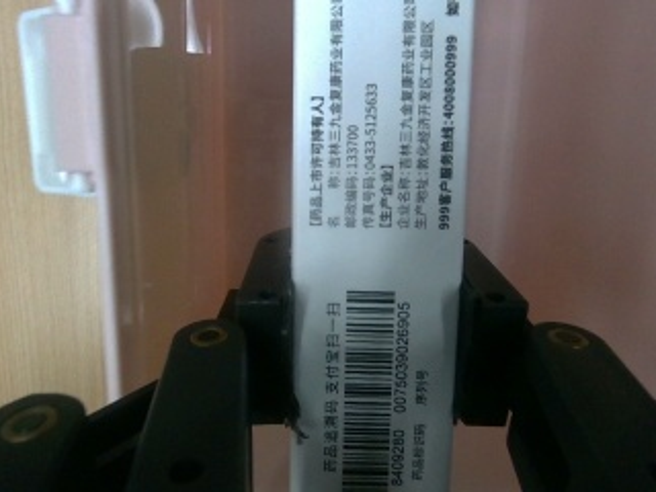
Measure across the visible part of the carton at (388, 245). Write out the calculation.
Real span ≈ 3.2 cm
Endpoints: (292, 244), (463, 247)
Span in pixels = √((463 − 292)² + (247 − 244)²) = 171 px
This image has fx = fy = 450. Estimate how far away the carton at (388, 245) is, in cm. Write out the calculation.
Depth = focal length × real span / span in pixels = 450 × 3.2 / 171 = 8.4 cm
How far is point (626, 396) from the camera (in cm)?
6.1
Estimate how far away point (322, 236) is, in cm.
8.2
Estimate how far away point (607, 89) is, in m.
0.210
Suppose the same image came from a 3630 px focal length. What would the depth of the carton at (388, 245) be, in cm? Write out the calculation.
Depth = focal length × real span / span in pixels = 3630 × 3.2 / 171 = 67.9 cm
